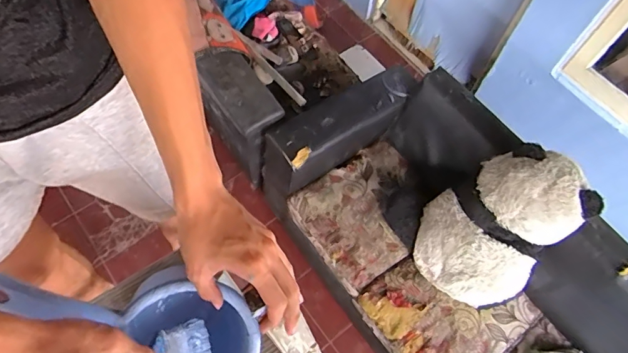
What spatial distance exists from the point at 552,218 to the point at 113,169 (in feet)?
4.57

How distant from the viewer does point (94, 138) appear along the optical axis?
18.90 inches

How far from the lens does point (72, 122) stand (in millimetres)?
462

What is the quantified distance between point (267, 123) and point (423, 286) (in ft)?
2.88

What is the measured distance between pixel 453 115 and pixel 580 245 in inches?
25.23

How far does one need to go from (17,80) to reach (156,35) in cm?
16.6

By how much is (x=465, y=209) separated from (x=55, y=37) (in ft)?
4.88

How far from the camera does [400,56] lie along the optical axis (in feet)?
8.62

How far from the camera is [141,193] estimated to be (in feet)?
1.91

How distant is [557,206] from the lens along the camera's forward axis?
1424mm

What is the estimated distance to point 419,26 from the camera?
242.8 centimetres

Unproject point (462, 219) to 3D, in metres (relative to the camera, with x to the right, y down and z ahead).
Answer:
(0.535, 0.154, 1.560)

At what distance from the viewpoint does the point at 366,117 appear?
5.988 ft

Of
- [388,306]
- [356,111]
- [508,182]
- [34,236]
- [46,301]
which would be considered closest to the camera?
[46,301]

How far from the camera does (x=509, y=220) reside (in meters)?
1.49

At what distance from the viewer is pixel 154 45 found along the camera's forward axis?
0.30m

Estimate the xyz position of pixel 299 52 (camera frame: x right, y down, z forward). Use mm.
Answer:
(-69, -583, 2045)

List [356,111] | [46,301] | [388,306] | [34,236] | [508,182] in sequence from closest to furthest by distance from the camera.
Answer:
[46,301]
[34,236]
[508,182]
[388,306]
[356,111]

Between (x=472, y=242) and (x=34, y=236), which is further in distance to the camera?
(x=472, y=242)

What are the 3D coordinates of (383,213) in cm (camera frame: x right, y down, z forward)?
(28.3, 15.0, 177.0)

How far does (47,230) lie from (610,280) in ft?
5.34

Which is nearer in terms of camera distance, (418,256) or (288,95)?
(418,256)

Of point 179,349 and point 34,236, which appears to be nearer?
point 179,349
